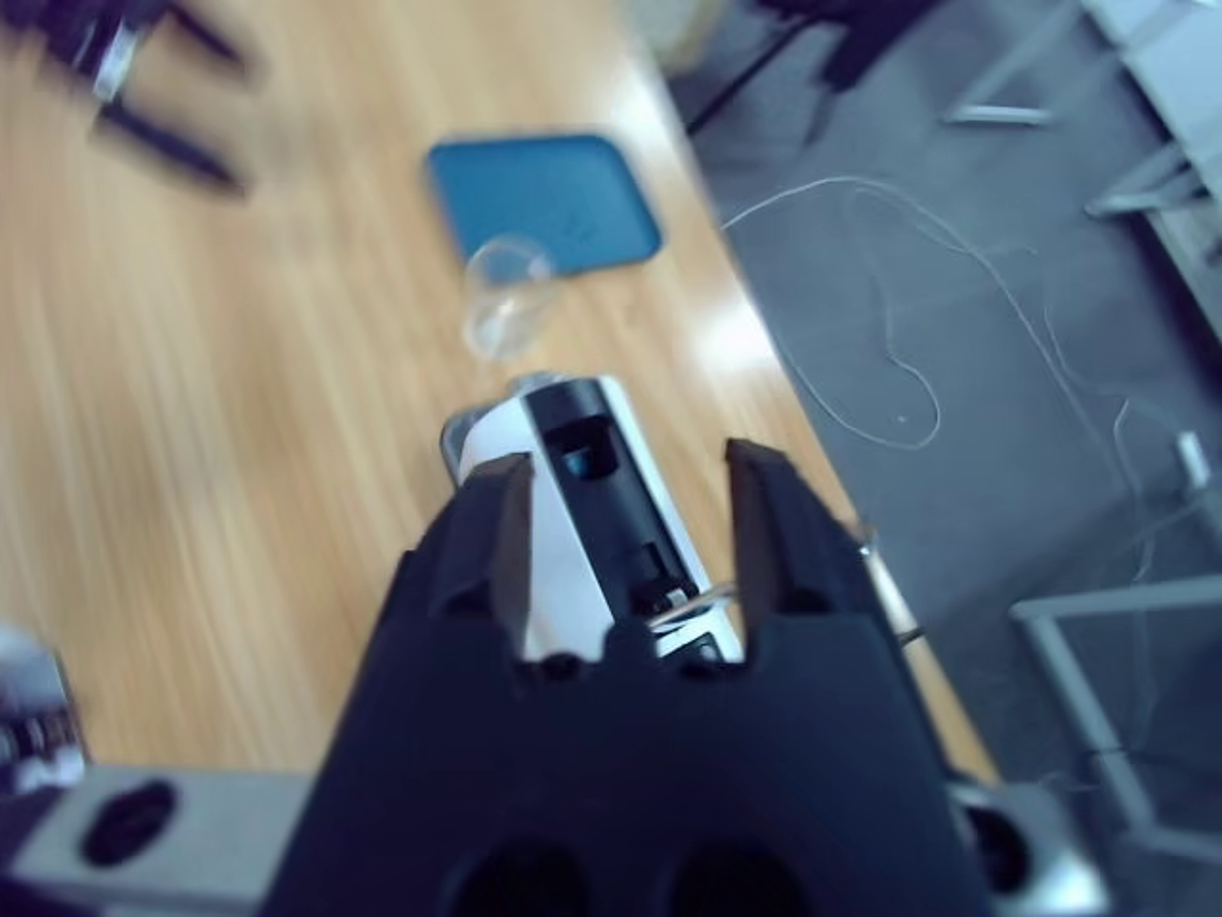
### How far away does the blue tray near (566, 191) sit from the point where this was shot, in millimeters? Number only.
635

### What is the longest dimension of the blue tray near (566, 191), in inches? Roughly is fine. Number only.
9

